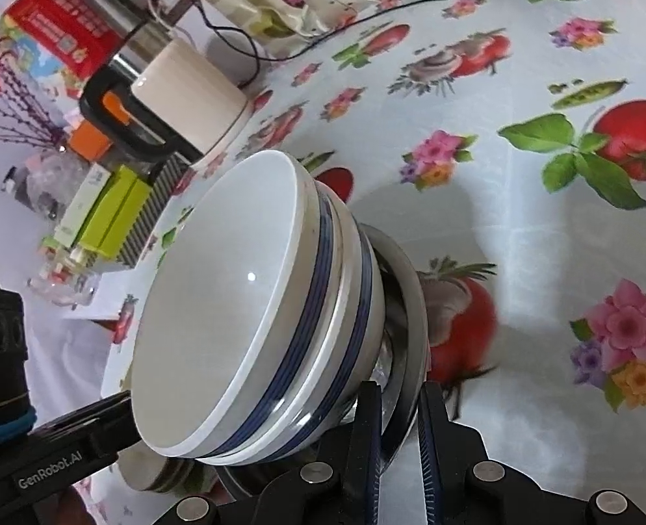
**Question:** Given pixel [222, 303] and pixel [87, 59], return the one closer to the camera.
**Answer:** pixel [222, 303]

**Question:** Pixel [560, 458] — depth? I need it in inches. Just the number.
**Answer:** 5

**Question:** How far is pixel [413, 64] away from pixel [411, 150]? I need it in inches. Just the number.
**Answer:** 5

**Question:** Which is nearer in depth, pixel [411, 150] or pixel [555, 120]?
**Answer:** pixel [555, 120]

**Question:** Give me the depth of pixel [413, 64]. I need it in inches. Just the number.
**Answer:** 14

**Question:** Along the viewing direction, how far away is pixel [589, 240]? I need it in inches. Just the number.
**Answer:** 6

